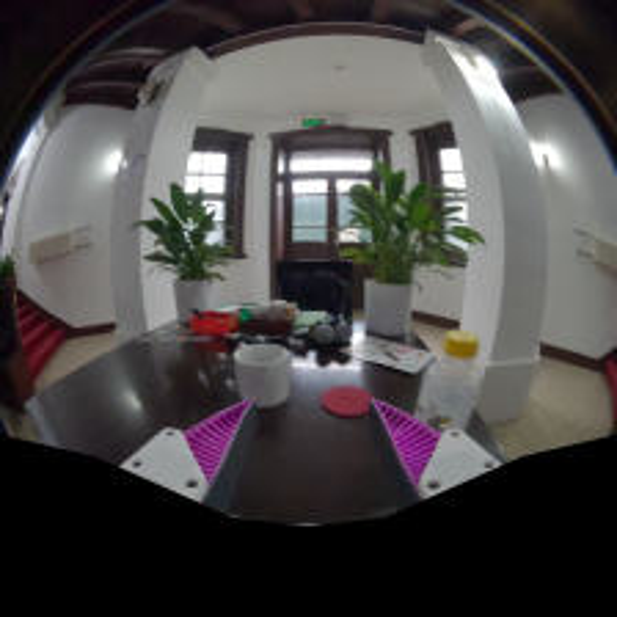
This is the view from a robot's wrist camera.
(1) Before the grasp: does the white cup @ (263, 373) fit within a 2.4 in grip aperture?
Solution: nope
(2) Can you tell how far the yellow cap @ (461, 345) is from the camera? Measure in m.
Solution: Its depth is about 0.194 m.
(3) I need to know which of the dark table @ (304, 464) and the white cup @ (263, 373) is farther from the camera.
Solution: That's the white cup.
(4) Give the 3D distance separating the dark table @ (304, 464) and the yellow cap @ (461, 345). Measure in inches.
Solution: That's roughly 8.7 in.
